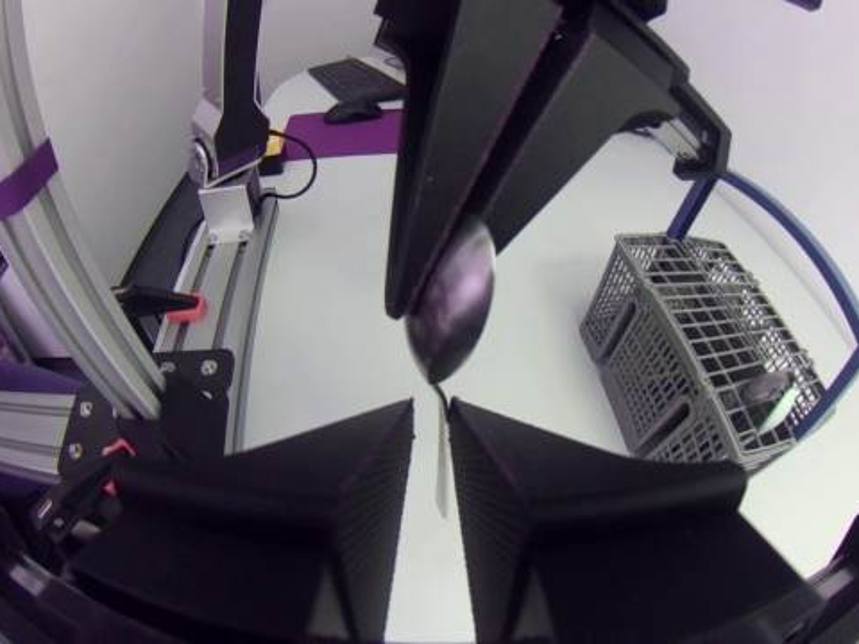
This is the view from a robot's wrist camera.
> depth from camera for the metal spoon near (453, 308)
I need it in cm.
8.2 centimetres.
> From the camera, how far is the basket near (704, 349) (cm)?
24.4 centimetres.
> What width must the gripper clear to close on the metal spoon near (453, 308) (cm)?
1.4 centimetres.
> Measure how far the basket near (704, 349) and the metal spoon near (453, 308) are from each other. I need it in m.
0.250 metres.
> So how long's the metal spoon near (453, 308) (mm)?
31 millimetres.
